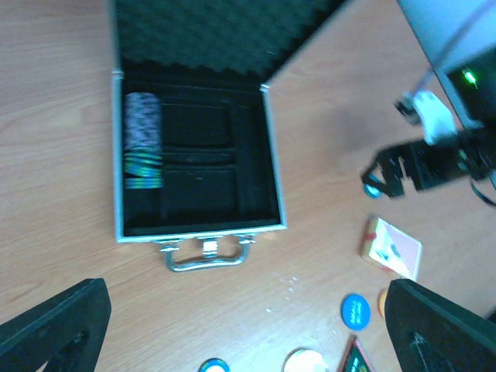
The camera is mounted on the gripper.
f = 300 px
1. Scanning the photo from top to bottom, which of the chips at pixel column 143, row 139 or the handle would you reach first?
Options: the handle | the chips
the chips
2. Of the two upright gridlines in a rule-of-thirds overlay, which one, left or right, is closer to the chips at pixel column 143, row 139?
Options: left | right
left
